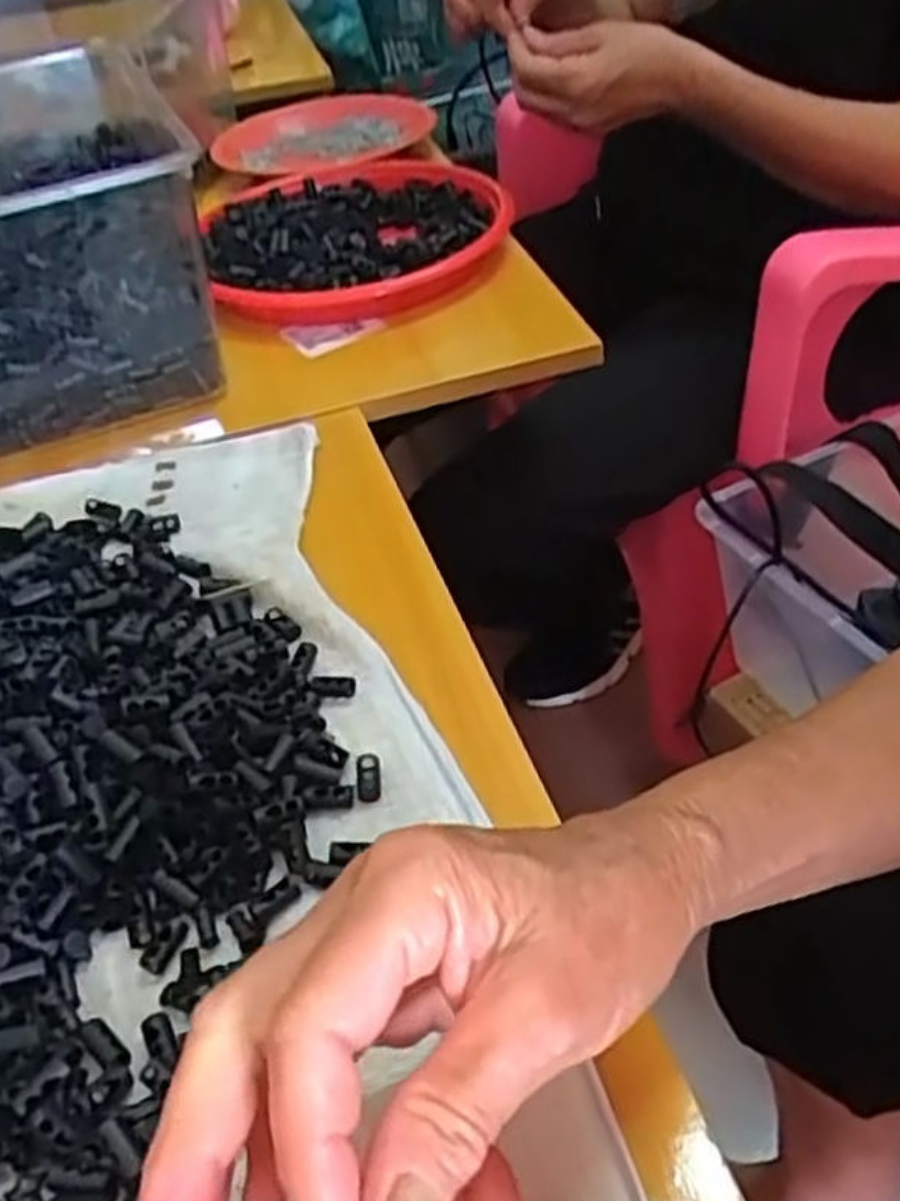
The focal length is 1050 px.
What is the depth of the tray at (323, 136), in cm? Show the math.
Edge pixels: (209, 154), (436, 116)
True size: about 21.9 cm
Size in pixels = sqrt((436 - 209)^2 + (154 - 116)^2) = 230 px
Distance from the camera = focal length * true size / size in pixels = 1050 * 21.9 / 230 = 100.0 cm
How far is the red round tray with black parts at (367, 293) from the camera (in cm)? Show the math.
Edge pixels: (208, 277), (512, 219)
True size: about 22.8 cm
Size in pixels = sqrt((512 - 208)^2 + (277 - 219)^2) = 309 px
Distance from the camera = focal length * true size / size in pixels = 1050 * 22.8 / 309 = 77.5 cm
